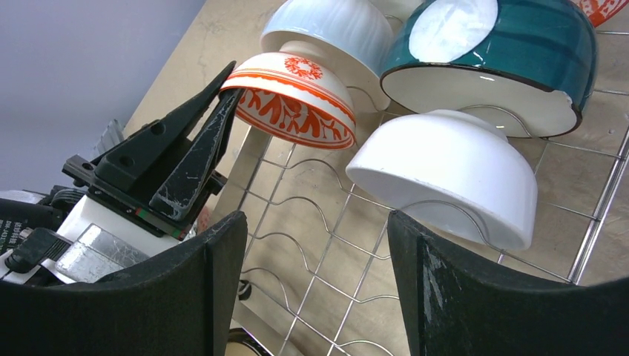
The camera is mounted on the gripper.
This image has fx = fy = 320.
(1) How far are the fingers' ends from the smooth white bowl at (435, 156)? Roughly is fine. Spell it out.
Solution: Seven centimetres
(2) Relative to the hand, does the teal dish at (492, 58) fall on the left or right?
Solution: Right
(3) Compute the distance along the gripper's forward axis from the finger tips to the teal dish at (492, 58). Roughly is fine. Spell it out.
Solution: Six centimetres
